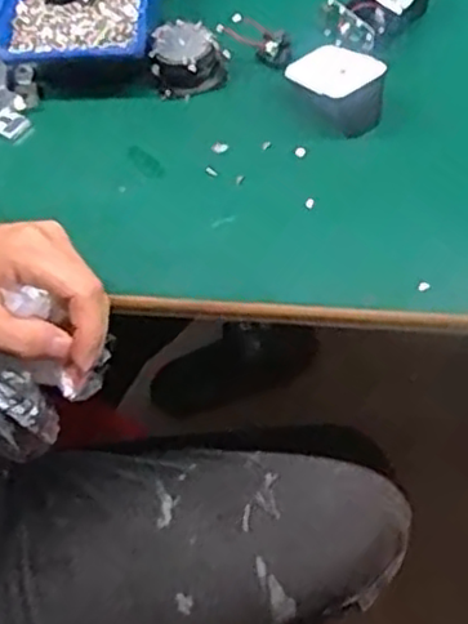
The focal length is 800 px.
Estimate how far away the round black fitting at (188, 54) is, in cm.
57.9
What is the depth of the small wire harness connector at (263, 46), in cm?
58.5
